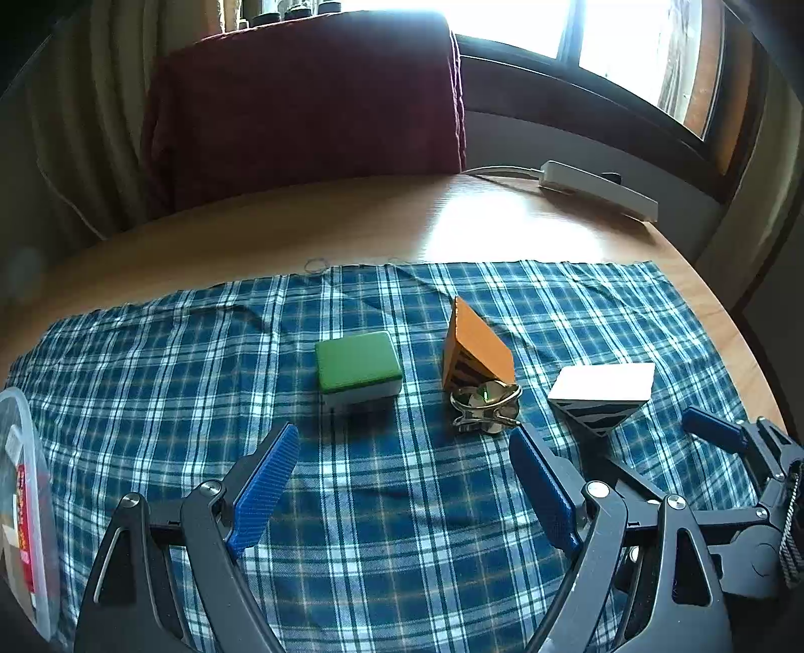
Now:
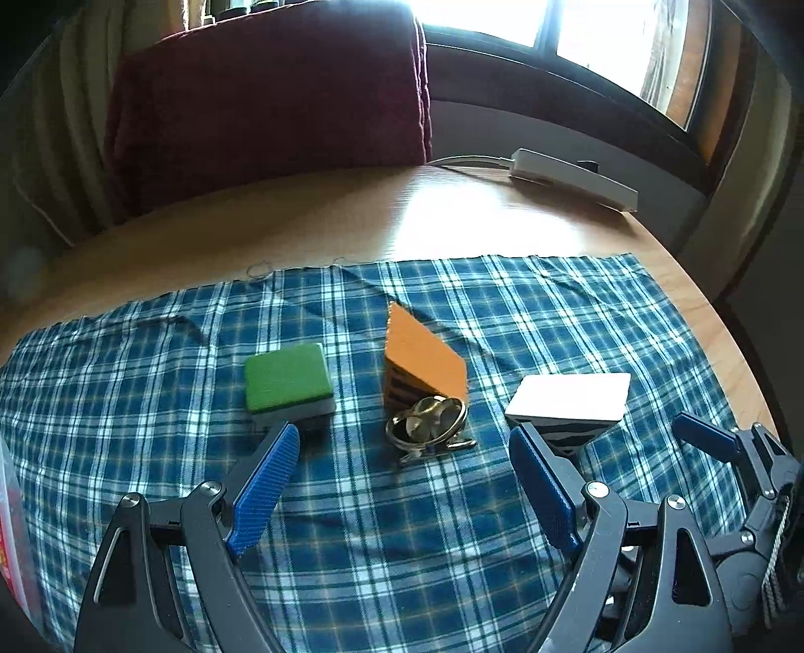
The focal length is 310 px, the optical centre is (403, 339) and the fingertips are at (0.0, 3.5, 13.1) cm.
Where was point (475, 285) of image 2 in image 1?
[516, 286]
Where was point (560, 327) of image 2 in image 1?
[590, 326]
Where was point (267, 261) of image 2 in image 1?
[322, 258]
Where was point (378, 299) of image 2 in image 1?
[431, 295]
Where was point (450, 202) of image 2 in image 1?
[490, 211]
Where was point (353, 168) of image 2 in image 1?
[392, 175]
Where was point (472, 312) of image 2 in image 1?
[515, 310]
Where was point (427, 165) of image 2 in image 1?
[463, 173]
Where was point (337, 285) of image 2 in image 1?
[393, 282]
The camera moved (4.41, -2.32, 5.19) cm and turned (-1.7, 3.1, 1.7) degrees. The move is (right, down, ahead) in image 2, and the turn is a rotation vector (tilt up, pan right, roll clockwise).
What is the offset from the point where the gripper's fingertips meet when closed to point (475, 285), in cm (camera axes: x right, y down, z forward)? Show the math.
In image 1: (516, 286)
Lens distortion: too large to triangulate
Estimated depth ~ 16.8 cm
Right of the camera = (x - centre x) * depth / focal length = (475 - 403) * 16.8 / 310 = 3.9 cm
Down from the camera = (y - centre y) * depth / focal length = (285 - 339) * 16.8 / 310 = -2.9 cm
Offset = (right, down, depth) - fingertips = (3.9, -2.9, 16.8) - (0.0, 3.5, 13.1) = (3.9, -6.4, 3.7) cm
If I closed now, would that point be between the fingertips? no
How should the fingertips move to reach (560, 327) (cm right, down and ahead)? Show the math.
In image 1: (590, 326)
Lens distortion: too large to triangulate
Estimated depth ~ 15.4 cm
Right of the camera ~ 8.6 cm
Down from the camera ~ -0.7 cm
Offset = (right, down, depth) - fingertips = (8.6, -0.7, 15.4) - (0.0, 3.5, 13.1) = (8.6, -4.2, 2.3) cm
If I closed now, would that point be between the fingertips? no
